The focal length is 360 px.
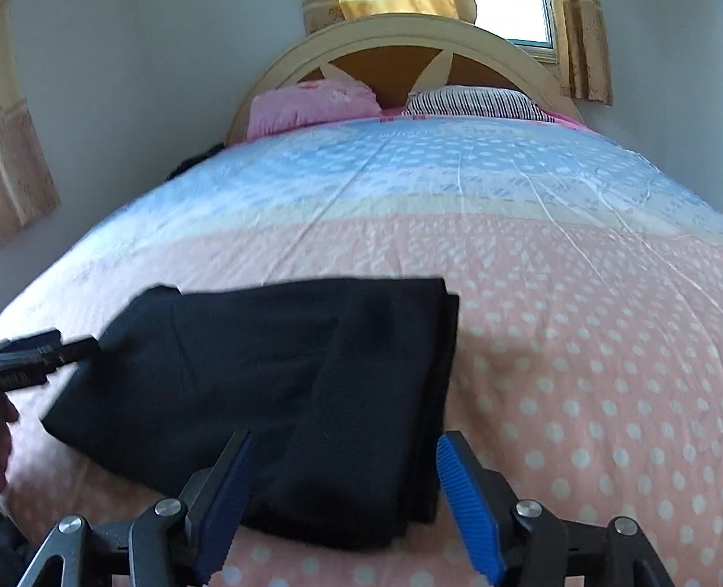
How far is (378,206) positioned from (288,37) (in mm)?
1692

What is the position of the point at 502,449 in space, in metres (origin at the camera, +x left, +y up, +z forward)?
(-0.069, -0.073, 0.150)

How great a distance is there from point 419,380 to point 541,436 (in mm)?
71

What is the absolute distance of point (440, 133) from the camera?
879mm

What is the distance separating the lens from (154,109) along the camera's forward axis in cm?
174.4

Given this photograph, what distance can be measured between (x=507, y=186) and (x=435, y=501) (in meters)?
0.451

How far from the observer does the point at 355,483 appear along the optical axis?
12.0 centimetres

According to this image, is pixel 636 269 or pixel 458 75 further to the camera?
pixel 458 75

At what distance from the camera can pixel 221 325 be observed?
0.223 metres

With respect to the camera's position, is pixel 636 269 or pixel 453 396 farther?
pixel 636 269

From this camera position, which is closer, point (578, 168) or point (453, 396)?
point (453, 396)

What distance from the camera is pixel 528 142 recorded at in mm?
751

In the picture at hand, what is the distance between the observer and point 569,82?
4.224 ft

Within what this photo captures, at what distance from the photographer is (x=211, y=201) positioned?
24.10 inches

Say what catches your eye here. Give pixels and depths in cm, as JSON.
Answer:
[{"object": "polka-dot bedspread", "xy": [602, 385], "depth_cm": 16.6}]

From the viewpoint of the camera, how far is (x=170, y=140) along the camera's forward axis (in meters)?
1.895

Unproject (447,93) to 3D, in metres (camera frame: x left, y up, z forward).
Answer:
(-0.369, 0.864, 1.325)

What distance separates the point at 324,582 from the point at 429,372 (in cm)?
10.6
